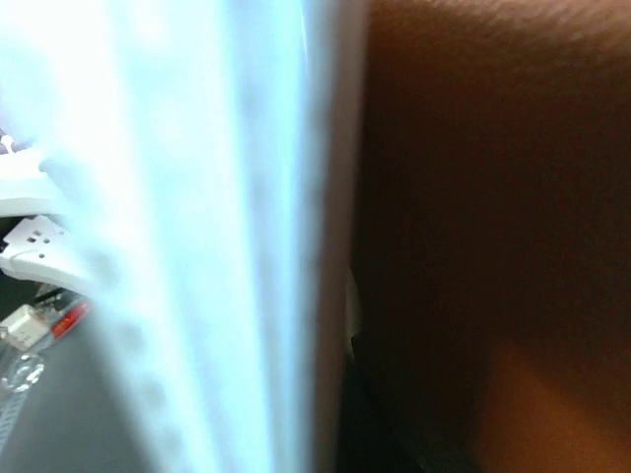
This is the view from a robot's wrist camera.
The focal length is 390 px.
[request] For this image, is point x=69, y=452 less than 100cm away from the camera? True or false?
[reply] true
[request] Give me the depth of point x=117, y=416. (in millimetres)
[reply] Looks like 548mm.
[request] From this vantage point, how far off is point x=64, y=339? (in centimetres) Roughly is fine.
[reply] Around 73cm.
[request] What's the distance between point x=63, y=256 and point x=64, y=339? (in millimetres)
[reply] It's about 399mm.
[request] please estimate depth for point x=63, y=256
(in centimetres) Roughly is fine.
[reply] 43cm from the camera.
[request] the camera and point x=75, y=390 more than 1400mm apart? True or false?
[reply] false
